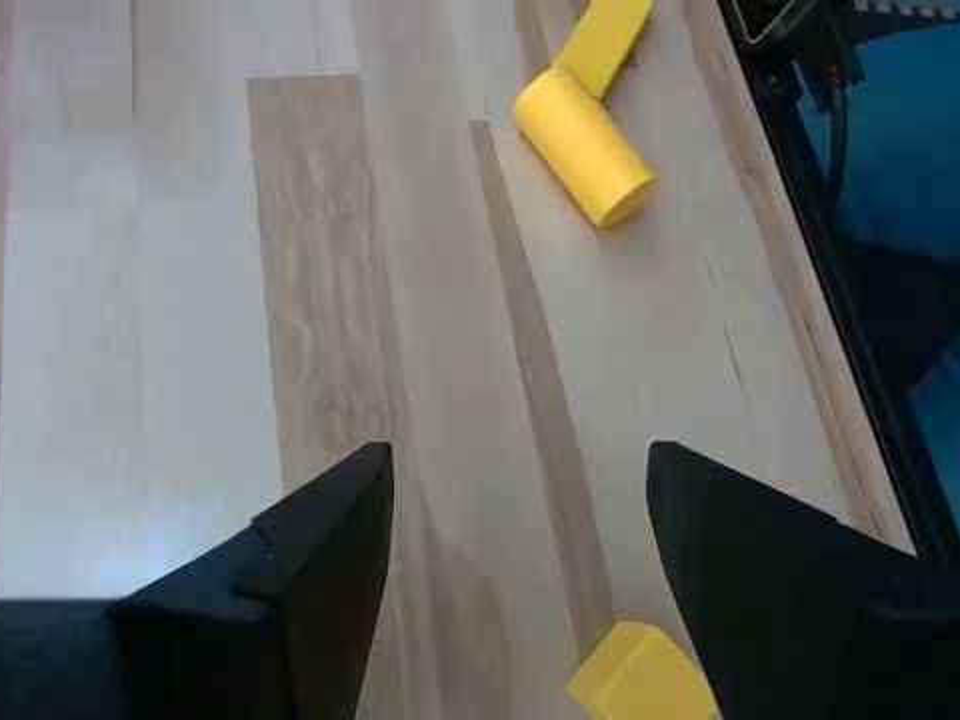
Before grasping the small yellow block at (637, 681), what lateral and vertical alignment move is needed?
A: left by 4.1 cm; up by 9.3 cm
B: right by 4.1 cm; up by 9.3 cm
C: right by 4.1 cm; down by 9.3 cm
D: left by 4.1 cm; down by 9.3 cm
Answer: C: right by 4.1 cm; down by 9.3 cm
What's the distance to the small yellow block at (637, 681) from the camera position?
A: 18.5 cm
B: 34.1 cm
Answer: A: 18.5 cm
